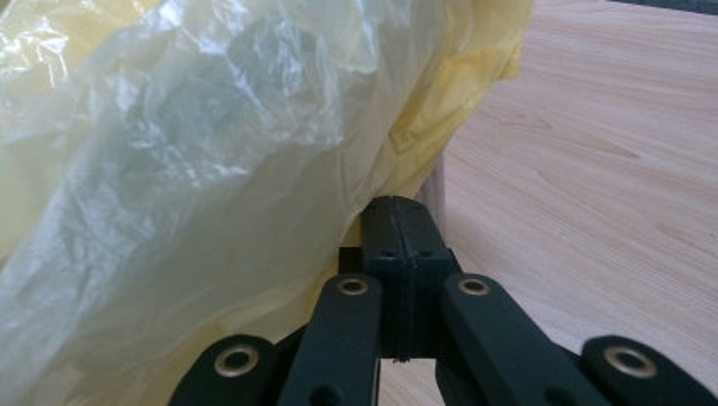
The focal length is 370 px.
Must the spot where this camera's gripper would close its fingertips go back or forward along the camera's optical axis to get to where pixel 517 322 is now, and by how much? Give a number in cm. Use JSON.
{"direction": "back", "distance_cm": 5.1}

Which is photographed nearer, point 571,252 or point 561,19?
point 571,252

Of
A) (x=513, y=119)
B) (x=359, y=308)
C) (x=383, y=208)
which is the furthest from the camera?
(x=513, y=119)

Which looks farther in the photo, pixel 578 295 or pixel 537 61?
pixel 537 61

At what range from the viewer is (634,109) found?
322mm

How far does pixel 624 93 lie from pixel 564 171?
103 millimetres

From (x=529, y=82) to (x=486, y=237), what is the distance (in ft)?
0.59

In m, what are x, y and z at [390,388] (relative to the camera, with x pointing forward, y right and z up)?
(0.260, 0.023, -0.132)

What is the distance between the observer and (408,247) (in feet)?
0.28

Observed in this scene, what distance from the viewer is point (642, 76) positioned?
0.34 meters

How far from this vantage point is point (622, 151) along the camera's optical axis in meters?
0.30

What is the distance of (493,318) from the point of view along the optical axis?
0.205 feet

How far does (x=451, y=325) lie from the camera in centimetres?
6.8

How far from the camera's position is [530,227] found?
292 mm

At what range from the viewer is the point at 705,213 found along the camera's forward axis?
0.861ft

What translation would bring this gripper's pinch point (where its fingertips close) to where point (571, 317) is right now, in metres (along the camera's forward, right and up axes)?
(0.140, 0.138, -0.073)

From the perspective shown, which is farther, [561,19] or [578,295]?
[561,19]

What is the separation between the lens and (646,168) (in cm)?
29.1

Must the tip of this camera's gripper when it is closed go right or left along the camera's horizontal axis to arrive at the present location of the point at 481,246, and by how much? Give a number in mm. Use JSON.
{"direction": "right", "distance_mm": 90}

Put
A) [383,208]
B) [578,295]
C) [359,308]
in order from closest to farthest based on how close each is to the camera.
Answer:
[359,308] < [383,208] < [578,295]

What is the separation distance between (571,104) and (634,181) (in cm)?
9.5

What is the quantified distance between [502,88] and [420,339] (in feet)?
1.16

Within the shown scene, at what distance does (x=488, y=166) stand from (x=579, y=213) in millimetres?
83

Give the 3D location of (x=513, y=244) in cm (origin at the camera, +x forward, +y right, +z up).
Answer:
(28.9, 12.2, -3.3)

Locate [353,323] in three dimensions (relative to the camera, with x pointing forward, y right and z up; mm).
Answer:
(62, -1, -21)

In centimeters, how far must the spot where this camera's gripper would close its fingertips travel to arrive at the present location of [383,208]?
0.9
